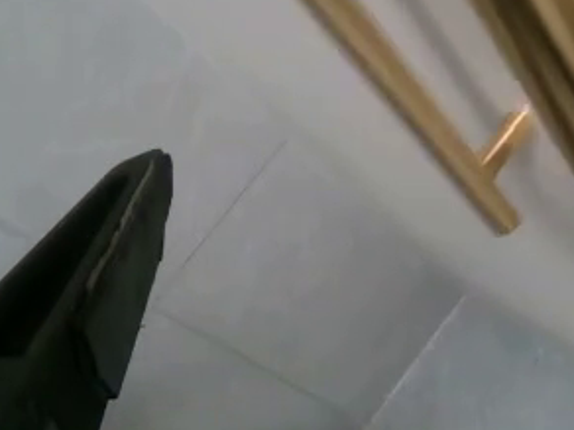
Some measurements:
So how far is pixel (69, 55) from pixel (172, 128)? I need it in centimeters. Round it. Close to 10 centimeters.
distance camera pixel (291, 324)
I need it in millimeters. About 717 millimeters.
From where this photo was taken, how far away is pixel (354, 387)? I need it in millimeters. Close to 813 millimeters.
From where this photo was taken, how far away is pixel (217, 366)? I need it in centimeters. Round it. Pixel (217, 366) sits about 69 centimeters away.
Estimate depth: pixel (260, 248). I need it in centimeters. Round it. Estimated at 65 centimeters.
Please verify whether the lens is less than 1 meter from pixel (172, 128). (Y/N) Y.
